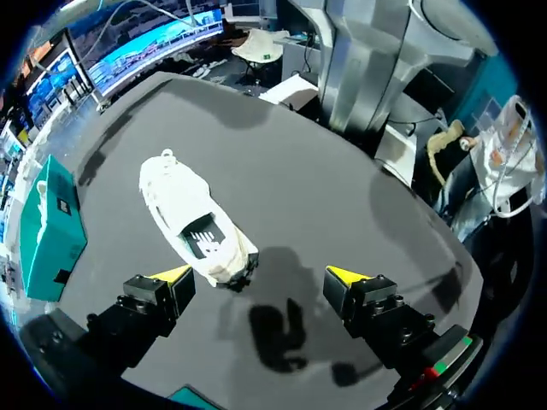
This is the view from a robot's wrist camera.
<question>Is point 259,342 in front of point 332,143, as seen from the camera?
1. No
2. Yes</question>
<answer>2</answer>
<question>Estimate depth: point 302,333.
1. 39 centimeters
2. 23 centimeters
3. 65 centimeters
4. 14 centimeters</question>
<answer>2</answer>
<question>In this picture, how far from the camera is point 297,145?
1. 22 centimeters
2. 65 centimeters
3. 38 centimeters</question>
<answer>3</answer>
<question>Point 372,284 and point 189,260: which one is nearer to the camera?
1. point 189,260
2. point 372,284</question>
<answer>2</answer>
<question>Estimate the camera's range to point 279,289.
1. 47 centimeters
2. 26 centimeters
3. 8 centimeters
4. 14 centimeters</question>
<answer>2</answer>
